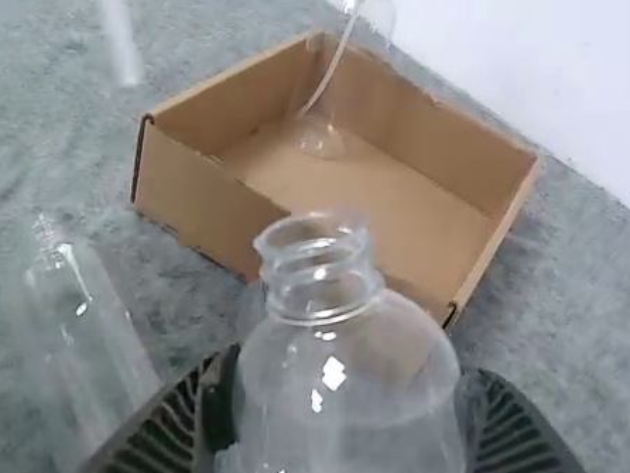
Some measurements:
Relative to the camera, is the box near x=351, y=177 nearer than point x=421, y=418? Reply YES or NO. NO
